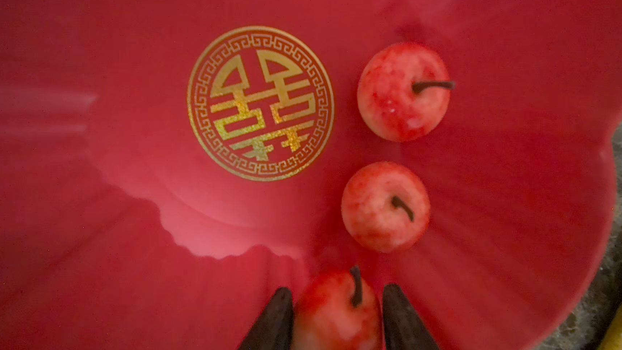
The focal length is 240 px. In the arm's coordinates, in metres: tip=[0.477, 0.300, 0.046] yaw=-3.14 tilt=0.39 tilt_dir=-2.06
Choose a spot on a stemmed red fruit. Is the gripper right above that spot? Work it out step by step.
Stemmed red fruit: pixel (404, 85)
Where the gripper would land: (338, 300)
Offset right in the picture ≈ 0.021 m
Offset up in the picture ≈ 0.077 m
Picture right, in the arm's axes = (cos(yaw), sin(yaw)) = (cos(-3.14), sin(-3.14)) = (-1.000, -0.002)
Picture up, in the arm's axes = (-sin(yaw), cos(yaw)) = (0.002, -1.000)
Move = offset right × picture right + offset up × picture up = 0.021 × (-1.000, -0.002) + 0.077 × (0.002, -1.000) = (-0.021, -0.077) m
Goal = tip + move = (0.477, 0.300) + (-0.021, -0.077) = (0.456, 0.223) m
Distance to move = √((-0.021)² + (-0.077)²) = 0.080 m
Lined up (within 0.02 m)? 0.080 ≥ 0.02, so no
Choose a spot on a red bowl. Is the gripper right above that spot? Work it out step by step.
Red bowl: pixel (149, 244)
Where the gripper would land: (338, 300)
Offset right in the picture ≈ -0.075 m
Offset up in the picture ≈ 0.018 m
Picture right, in the arm's axes = (cos(yaw), sin(yaw)) = (cos(-3.14), sin(-3.14)) = (-1.000, -0.002)
Picture up, in the arm's axes = (-sin(yaw), cos(yaw)) = (0.002, -1.000)
Move = offset right × picture right + offset up × picture up = -0.075 × (-1.000, -0.002) + 0.018 × (0.002, -1.000) = (0.075, -0.018) m
Goal = tip + move = (0.477, 0.300) + (0.075, -0.018) = (0.552, 0.282) m
Distance to move = √(0.075² + (-0.018)²) = 0.077 m
Lined up (within 0.02 m)? 0.077 ≥ 0.02, so no
